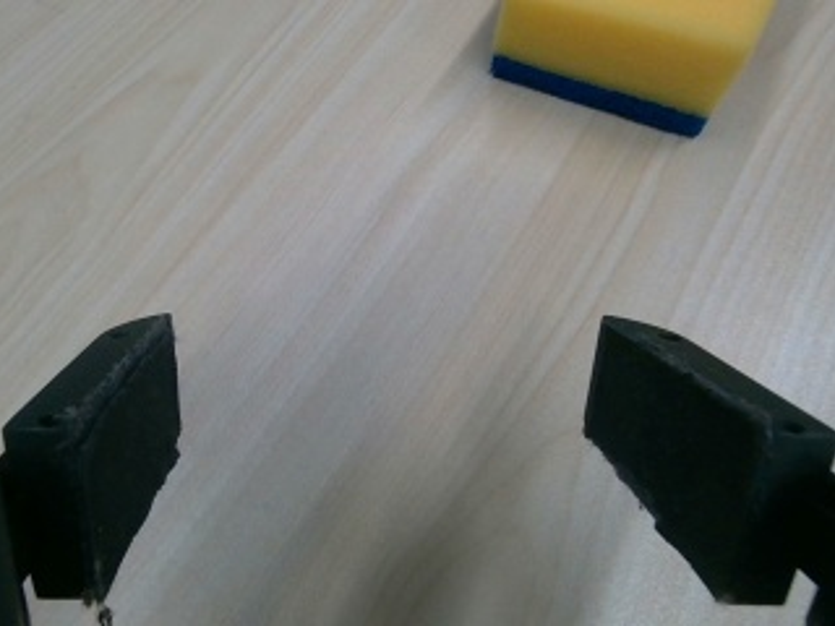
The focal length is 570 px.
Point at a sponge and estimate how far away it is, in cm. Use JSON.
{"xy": [643, 58], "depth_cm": 15.8}
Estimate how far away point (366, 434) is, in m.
0.150
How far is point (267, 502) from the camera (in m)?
0.145
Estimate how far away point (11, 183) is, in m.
0.202
